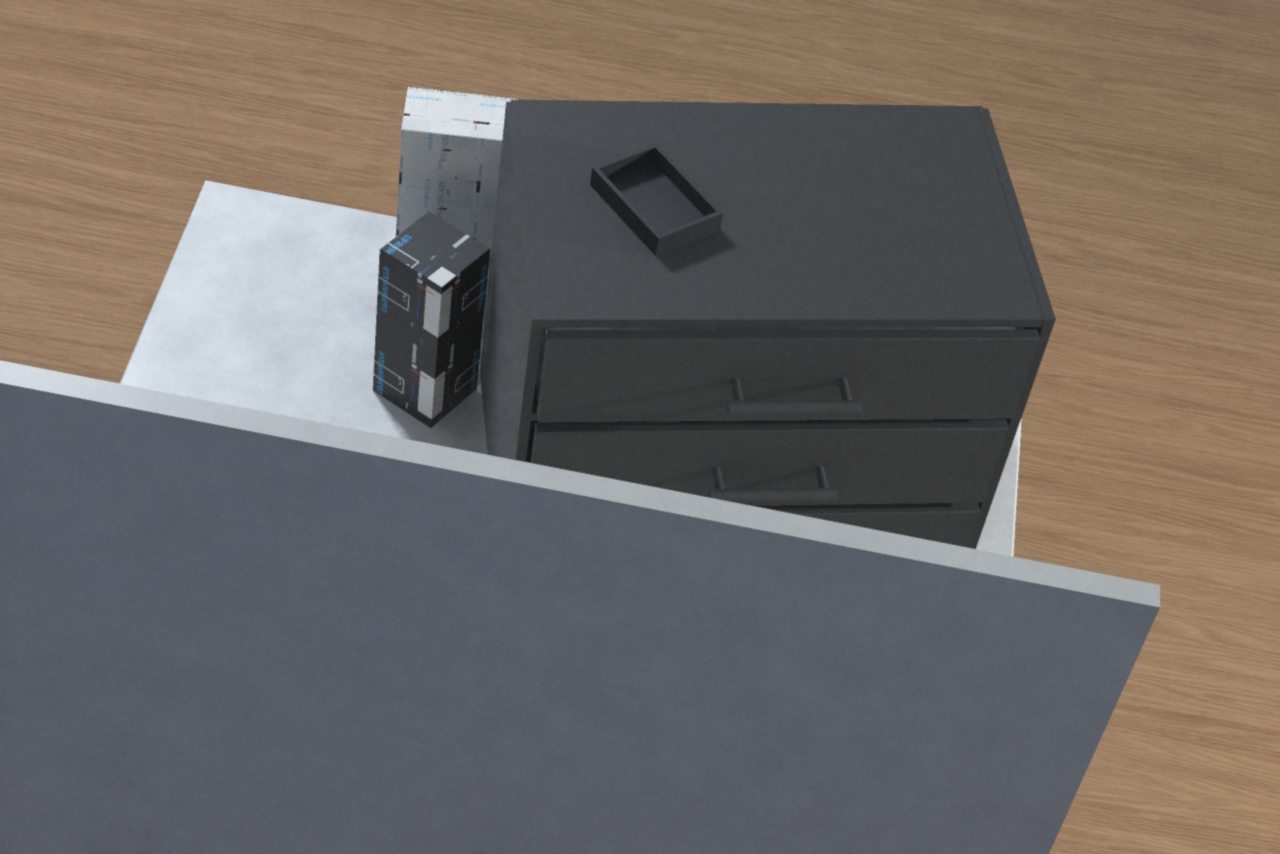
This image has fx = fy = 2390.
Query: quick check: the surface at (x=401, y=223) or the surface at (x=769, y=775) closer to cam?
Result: surface at (x=769, y=775)
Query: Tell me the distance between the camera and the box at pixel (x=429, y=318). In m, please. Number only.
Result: 2.21
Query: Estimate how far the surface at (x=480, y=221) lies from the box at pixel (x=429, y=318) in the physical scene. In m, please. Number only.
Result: 0.17
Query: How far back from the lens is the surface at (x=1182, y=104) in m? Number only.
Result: 4.02
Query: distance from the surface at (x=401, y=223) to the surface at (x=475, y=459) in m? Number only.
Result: 0.74
